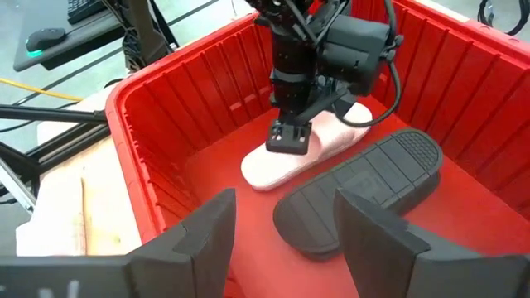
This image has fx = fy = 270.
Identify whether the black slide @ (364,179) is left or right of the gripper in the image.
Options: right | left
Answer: right
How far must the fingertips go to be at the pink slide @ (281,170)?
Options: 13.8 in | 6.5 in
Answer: 13.8 in
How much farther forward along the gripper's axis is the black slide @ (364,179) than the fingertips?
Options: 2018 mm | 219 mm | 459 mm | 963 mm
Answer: 219 mm
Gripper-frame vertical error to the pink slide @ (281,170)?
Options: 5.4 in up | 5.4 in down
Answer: 5.4 in down
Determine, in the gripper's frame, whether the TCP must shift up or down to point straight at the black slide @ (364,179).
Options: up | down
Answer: down
